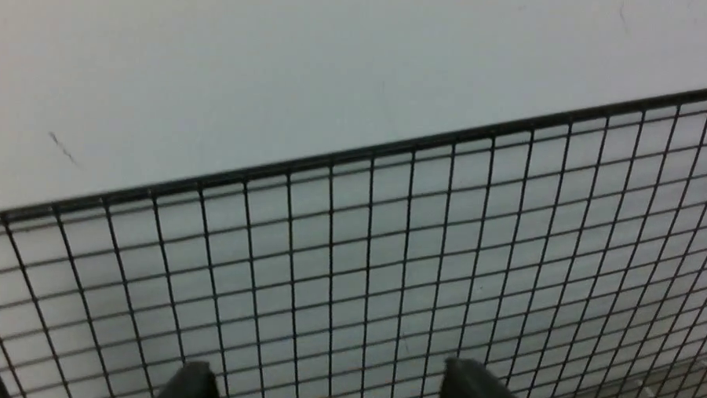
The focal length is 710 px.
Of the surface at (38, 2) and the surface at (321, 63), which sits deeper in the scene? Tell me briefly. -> The surface at (321, 63), by depth.
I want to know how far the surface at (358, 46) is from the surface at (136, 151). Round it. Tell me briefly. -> 9 cm or so.
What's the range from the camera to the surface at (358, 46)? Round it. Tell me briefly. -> 27 cm from the camera.
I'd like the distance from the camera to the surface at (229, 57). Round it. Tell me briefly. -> Depth: 25 cm.
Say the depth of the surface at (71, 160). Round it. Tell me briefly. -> Maybe 25 cm.
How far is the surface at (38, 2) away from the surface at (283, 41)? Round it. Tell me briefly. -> Approximately 8 cm.
